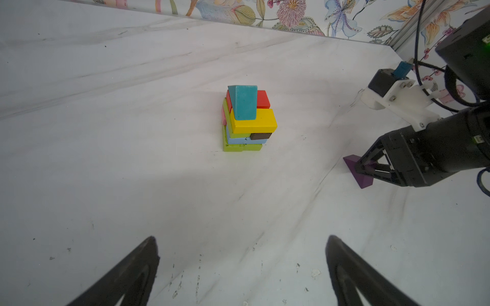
The axial distance from the jaws to the teal block located at x=243, y=102 is 6 inches.
In camera coordinates, the purple block located at x=364, y=181 has a depth of 11 inches.
The purple block located at x=364, y=181 is positioned to the gripper's right.
